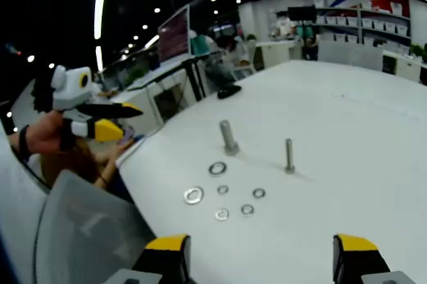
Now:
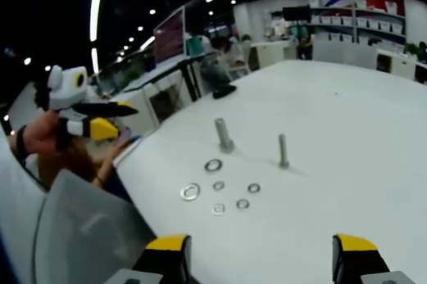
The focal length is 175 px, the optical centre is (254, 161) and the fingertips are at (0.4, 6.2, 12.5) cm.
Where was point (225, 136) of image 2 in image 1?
[230, 138]
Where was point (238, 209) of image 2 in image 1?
[242, 214]
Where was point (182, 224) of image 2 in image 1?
[184, 227]
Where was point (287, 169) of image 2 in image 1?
[293, 174]
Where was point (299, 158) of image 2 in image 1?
[305, 162]
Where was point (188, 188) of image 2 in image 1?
[192, 191]
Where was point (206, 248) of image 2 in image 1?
[207, 250]
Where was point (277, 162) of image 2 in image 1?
[283, 166]
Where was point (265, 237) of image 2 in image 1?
[269, 244]
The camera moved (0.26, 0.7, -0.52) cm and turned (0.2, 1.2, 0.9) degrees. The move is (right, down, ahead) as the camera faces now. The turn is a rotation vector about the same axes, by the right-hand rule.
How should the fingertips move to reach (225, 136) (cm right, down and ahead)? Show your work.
Match in image 1: (230, 138)
Lens distortion: small
Without the rotation = (230, 138) rotated by (-0.2, -1.2, -0.9) degrees = (226, 139)
Parallax in y = 139 − 136 = 3 px, too small to triangulate
Depth by eye ≈ 33.0 cm
Right of the camera ≈ -5.6 cm
Down from the camera ≈ -4.8 cm
From the fingertips = (right, down, depth) − fingertips = (-5.6, -4.8, 33.0) − (0.4, 6.2, 12.5) = (-6.0, -11.0, 20.5) cm
Between the fingers? no
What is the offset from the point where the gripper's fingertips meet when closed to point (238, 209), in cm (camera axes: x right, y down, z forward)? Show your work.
Match in image 1: (242, 214)
Lens distortion: small
Without the rotation = (242, 214) rotated by (-0.2, -1.2, -0.9) degrees = (239, 215)
Parallax in y = 215 − 209 = 6 px, too small to triangulate
Depth by eye ≈ 24.0 cm
Right of the camera ≈ -2.4 cm
Down from the camera ≈ 6.8 cm
From the fingertips = (right, down, depth) − fingertips = (-2.4, 6.8, 24.0) − (0.4, 6.2, 12.5) = (-2.8, 0.6, 11.5) cm
Between the fingers? no
